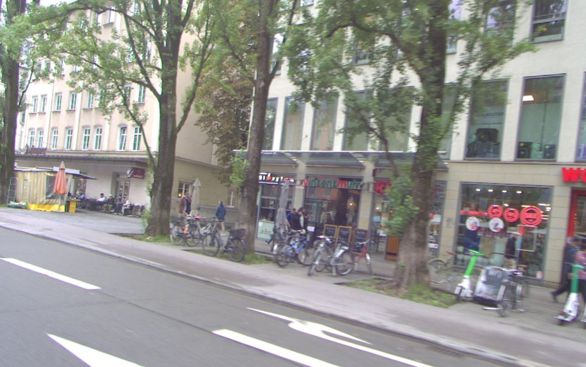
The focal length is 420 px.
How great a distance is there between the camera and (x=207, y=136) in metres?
31.9

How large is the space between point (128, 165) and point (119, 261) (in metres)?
20.5

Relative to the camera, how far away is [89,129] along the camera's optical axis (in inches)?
1368

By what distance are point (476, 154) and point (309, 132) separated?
27.0 feet

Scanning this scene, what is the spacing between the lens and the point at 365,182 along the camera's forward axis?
18.6 meters

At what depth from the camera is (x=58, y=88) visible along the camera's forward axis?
38381 millimetres

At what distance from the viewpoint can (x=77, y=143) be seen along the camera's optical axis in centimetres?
3539

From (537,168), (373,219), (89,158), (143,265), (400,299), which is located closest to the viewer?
(400,299)

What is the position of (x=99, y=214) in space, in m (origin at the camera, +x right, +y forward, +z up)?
(-11.81, 26.85, -1.91)

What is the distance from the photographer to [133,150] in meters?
30.6

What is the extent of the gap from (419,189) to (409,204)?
17.1 inches

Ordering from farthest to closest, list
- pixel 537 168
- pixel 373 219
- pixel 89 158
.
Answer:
pixel 89 158 → pixel 373 219 → pixel 537 168

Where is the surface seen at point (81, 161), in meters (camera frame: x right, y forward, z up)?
(-15.00, 31.72, 1.39)

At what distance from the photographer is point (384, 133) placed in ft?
33.8

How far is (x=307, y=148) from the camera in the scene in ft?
69.0

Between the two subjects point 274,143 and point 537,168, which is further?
point 274,143

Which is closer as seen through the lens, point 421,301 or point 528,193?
point 421,301

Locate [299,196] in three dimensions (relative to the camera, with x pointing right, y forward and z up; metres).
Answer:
(0.35, 20.86, -0.65)

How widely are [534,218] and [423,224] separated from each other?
6896 mm

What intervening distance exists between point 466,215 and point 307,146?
8.37 meters

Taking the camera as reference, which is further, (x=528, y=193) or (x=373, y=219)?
(x=373, y=219)

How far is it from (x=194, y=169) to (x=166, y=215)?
14870mm

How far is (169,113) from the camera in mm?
16452
